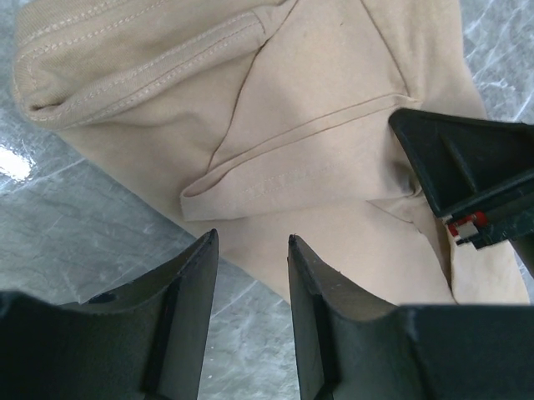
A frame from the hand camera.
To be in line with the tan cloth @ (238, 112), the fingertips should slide 10 millimetres to the left.
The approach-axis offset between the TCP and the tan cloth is 72 millimetres.
